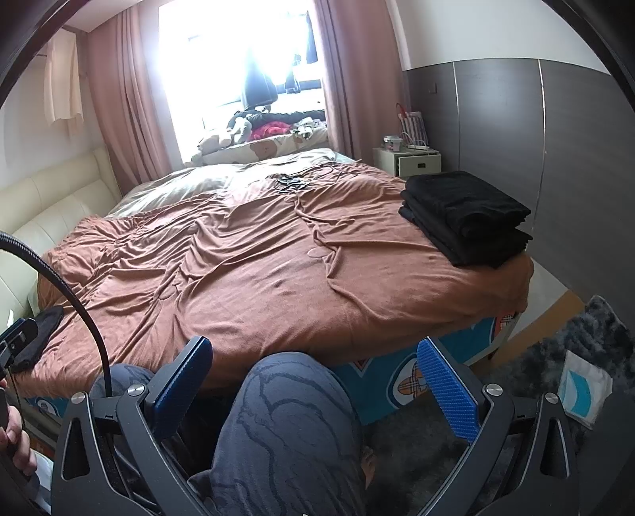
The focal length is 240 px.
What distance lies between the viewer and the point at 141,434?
48 millimetres

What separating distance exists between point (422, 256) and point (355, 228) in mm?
157

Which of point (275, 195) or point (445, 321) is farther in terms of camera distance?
point (275, 195)

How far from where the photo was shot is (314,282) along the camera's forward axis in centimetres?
37.9

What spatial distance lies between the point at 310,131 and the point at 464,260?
1.40 metres

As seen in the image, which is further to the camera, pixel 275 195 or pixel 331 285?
pixel 275 195

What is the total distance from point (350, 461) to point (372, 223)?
446mm

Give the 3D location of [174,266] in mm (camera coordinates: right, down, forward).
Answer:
(-294, 1, 478)

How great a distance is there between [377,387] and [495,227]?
0.34m

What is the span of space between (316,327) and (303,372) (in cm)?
7.4

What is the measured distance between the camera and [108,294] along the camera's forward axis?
425 millimetres

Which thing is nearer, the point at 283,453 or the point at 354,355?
the point at 283,453

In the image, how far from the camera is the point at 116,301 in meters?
0.40

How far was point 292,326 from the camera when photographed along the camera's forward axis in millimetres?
312

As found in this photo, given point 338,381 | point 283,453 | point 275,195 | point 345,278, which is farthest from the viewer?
point 275,195

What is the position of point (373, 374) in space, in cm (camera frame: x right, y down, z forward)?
(9.1, 16.5, 35.2)

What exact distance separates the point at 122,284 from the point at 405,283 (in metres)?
0.58

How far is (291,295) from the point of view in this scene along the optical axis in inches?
14.23

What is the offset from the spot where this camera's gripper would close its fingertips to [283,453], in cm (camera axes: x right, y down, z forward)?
(-2.6, 12.0, 3.8)

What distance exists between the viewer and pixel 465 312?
0.33 m

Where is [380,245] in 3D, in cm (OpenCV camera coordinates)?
(11.8, -3.7, 44.0)

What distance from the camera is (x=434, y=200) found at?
42.0 centimetres

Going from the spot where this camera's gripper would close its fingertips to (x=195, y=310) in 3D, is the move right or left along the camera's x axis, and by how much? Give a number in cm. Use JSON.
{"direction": "left", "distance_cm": 18.5}

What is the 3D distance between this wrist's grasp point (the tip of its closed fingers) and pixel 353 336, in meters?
0.19

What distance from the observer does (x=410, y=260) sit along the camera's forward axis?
15.59 inches

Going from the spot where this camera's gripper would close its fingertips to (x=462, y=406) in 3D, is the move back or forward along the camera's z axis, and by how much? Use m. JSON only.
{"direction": "back", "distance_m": 0.056}

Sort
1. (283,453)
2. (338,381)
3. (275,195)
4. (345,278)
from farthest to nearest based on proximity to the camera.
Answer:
(275,195), (345,278), (338,381), (283,453)
